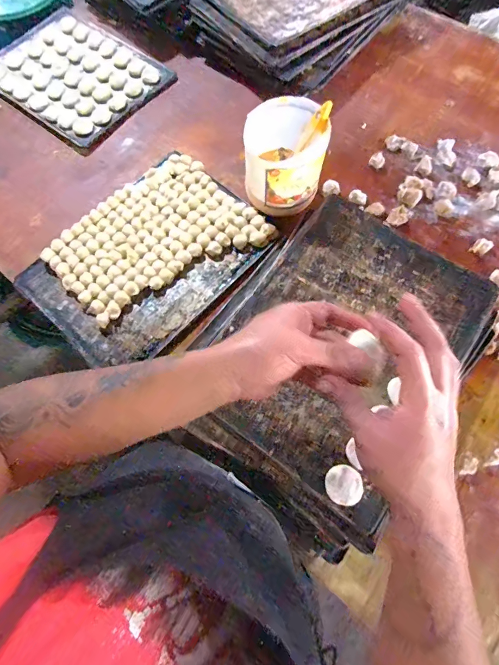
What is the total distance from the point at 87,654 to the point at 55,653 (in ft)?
0.051

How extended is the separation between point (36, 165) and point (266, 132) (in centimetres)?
54.3

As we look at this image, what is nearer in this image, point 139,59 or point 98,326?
point 98,326

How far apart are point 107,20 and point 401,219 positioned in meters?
0.961

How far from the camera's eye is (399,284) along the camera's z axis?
0.640 metres

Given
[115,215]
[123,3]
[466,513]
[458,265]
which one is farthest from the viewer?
[123,3]

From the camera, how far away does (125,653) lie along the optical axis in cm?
20.4

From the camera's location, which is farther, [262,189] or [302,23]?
[302,23]

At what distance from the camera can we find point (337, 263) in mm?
659

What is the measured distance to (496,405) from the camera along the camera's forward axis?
2.046ft

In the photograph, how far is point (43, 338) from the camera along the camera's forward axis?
1.942 feet

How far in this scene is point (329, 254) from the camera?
2.173ft

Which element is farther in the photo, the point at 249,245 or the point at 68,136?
the point at 68,136

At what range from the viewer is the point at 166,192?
2.450 ft

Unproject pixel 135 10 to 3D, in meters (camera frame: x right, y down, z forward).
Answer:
(-0.298, -0.847, 0.876)

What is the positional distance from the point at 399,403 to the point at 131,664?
24.9cm

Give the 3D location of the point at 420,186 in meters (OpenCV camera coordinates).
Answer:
(0.343, -0.298, 0.741)

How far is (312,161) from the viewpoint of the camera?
62.9 cm

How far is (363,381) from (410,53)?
39.13 inches

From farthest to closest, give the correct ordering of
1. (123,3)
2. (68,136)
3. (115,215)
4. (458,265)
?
(123,3) > (68,136) > (115,215) > (458,265)

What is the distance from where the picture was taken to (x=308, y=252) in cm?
65.7

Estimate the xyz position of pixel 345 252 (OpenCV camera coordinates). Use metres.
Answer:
(0.171, -0.148, 0.667)

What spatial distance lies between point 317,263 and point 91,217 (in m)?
0.462
